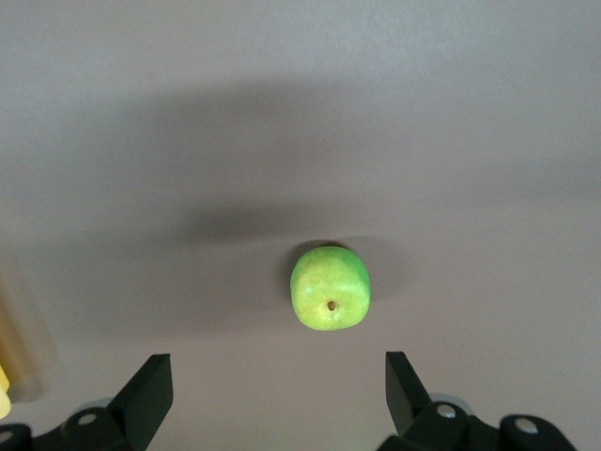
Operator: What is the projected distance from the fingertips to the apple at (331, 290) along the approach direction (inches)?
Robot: 6.5 inches
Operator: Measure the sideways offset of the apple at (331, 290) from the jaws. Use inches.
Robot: right by 1.5 inches
